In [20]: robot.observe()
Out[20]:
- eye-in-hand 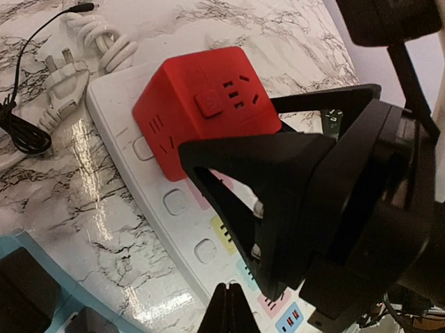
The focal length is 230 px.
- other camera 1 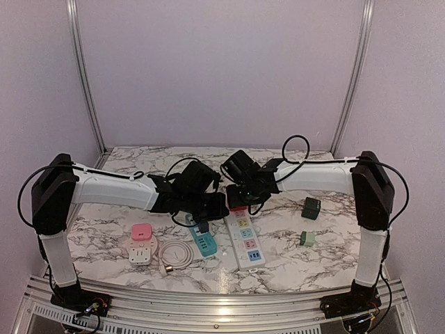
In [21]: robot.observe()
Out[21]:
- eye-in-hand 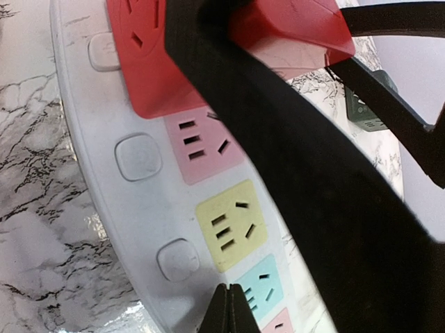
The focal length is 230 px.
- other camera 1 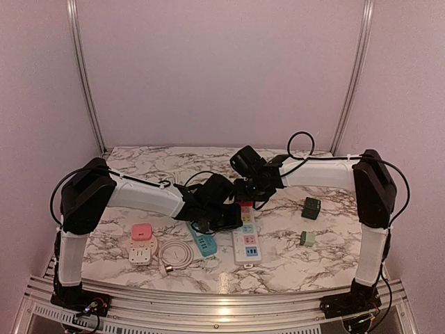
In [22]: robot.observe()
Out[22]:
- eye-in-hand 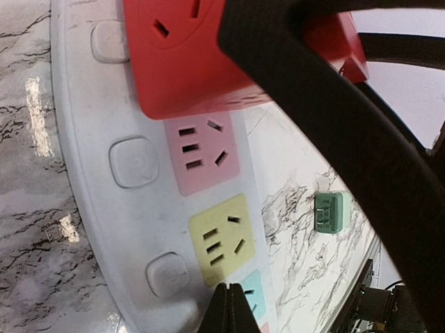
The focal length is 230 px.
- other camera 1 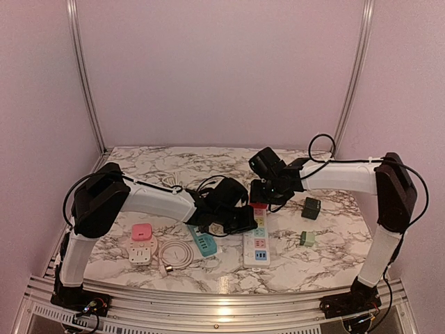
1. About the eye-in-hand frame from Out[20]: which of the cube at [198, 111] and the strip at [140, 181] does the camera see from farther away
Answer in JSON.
{"result": "strip"}
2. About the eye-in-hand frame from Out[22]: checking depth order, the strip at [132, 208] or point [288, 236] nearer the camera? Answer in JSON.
{"result": "strip at [132, 208]"}
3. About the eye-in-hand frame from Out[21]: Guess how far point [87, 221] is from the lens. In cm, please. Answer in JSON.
{"result_cm": 9.3}
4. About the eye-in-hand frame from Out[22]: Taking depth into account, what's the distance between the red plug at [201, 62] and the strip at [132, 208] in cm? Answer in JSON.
{"result_cm": 5.3}
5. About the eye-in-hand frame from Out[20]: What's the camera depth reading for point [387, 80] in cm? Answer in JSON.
{"result_cm": 44.4}
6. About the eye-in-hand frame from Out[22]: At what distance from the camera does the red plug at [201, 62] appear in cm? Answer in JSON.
{"result_cm": 4.7}
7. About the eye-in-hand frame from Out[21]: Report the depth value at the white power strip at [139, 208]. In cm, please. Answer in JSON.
{"result_cm": 7.7}
